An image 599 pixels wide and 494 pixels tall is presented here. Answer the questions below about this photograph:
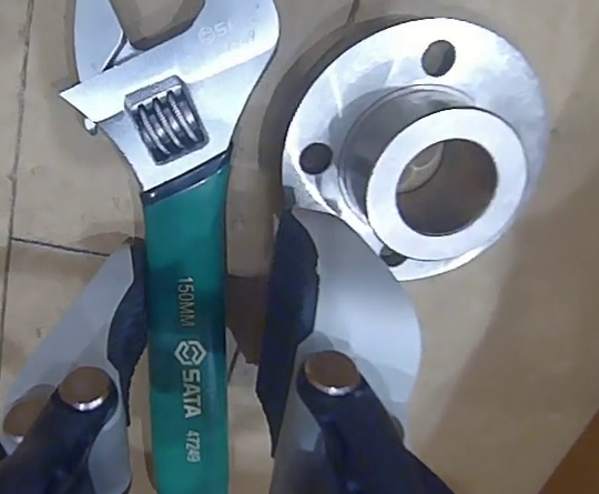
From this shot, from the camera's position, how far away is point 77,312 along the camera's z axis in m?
0.098

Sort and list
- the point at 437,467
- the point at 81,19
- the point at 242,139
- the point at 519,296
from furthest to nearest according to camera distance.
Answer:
the point at 437,467
the point at 519,296
the point at 242,139
the point at 81,19

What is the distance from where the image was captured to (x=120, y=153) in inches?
4.35

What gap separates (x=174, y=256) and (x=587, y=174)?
0.098 meters

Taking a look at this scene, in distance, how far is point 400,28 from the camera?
4.10 inches

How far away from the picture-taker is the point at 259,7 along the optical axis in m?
0.098

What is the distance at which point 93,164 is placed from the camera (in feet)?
0.362

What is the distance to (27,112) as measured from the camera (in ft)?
0.338

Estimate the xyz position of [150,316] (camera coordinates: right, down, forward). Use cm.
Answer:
(-3.5, 1.7, 11.9)

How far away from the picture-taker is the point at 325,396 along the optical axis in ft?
0.276

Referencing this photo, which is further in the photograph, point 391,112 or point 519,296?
point 519,296

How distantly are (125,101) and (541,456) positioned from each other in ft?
0.534

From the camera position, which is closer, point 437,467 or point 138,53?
point 138,53

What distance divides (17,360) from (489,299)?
123 mm

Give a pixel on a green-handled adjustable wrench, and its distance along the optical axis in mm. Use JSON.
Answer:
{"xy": [181, 134], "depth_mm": 102}

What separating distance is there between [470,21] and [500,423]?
114 millimetres

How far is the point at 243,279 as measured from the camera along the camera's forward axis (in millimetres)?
130

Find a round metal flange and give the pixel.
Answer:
(422, 147)

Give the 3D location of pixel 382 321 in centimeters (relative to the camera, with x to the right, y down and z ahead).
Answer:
(1.4, 1.4, 9.9)
